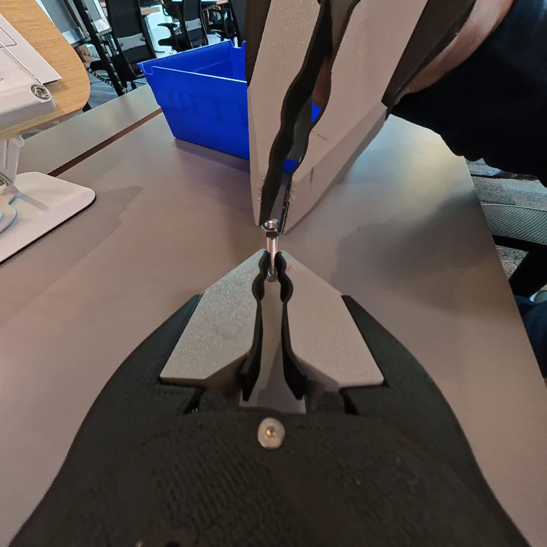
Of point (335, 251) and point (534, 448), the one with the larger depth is point (335, 251).
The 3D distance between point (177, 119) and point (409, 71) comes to 16 inches.
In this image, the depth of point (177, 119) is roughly 15 inches.
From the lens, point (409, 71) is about 3 inches away.
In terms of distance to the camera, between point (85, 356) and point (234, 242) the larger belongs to point (234, 242).
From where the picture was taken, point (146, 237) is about 10 inches away.
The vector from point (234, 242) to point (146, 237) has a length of 4 inches.
